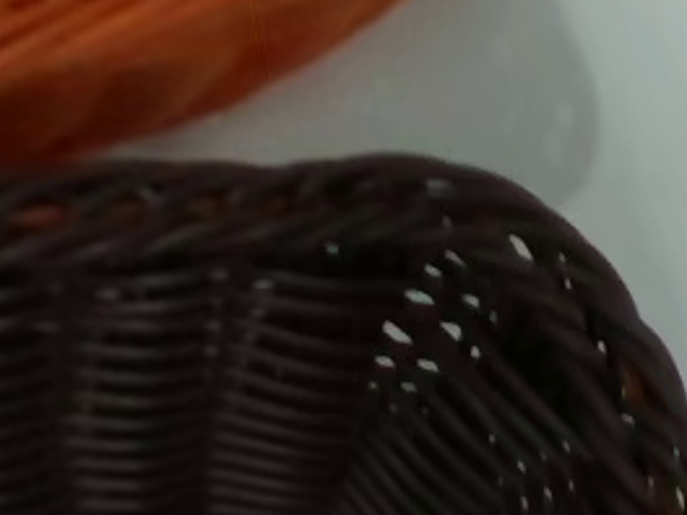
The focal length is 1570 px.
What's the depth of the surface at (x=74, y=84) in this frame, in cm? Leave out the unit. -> 25.4
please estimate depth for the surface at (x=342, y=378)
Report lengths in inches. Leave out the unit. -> 10.2
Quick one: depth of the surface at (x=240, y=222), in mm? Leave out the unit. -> 230
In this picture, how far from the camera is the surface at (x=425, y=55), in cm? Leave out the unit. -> 34.2
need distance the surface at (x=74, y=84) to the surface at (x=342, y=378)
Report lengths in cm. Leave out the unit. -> 6.4
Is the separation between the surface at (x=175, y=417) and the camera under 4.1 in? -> no
